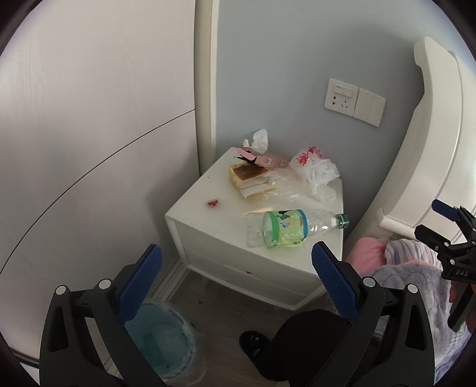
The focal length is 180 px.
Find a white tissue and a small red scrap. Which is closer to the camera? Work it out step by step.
White tissue: pixel (258, 138), depth ≈ 53.3 cm
Small red scrap: pixel (213, 203), depth ≈ 40.1 cm
Comparison: 40.1 < 53.3
Answer: small red scrap
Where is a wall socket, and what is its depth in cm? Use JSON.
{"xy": [341, 95], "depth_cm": 35.8}
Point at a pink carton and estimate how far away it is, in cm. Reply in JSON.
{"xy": [262, 159], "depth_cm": 41.9}
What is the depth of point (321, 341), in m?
0.22
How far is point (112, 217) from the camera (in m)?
0.36
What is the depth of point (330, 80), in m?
0.35
